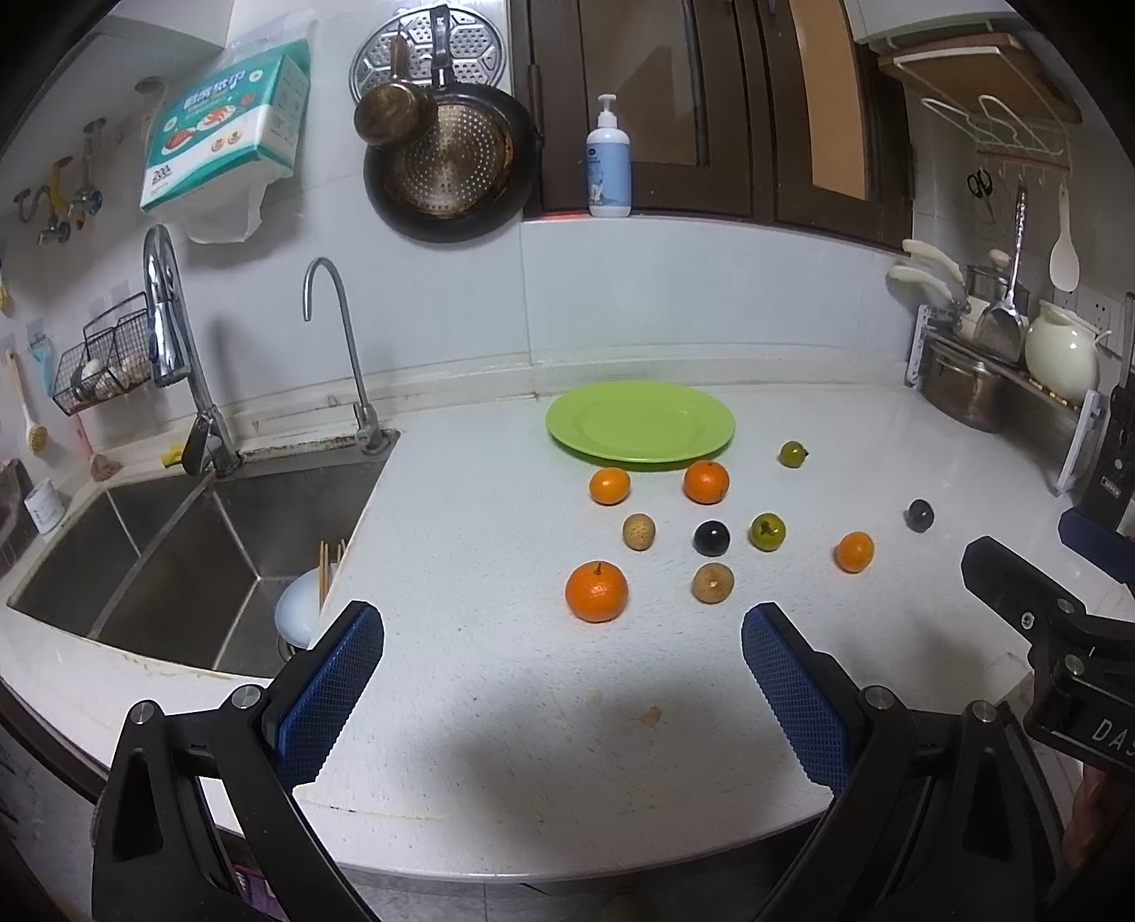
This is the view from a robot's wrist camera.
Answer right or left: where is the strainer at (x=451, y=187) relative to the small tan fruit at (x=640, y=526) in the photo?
left
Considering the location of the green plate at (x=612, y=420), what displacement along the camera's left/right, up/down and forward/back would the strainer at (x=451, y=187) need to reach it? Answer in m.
right 0.193m, down 0.279m, forward 0.093m
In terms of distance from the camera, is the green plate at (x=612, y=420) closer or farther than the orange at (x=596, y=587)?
farther
